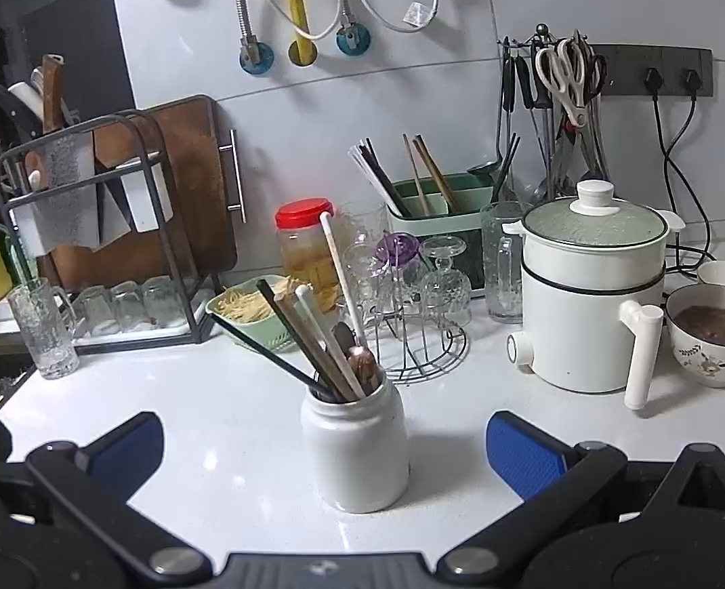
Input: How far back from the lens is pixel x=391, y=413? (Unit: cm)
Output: 39 centimetres
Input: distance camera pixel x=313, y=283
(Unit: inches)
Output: 30 inches
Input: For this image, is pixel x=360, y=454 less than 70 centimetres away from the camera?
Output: Yes
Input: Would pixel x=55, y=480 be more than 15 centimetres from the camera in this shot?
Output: No
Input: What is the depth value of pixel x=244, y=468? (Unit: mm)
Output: 487 millimetres
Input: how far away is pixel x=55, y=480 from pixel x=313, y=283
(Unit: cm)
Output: 69 centimetres
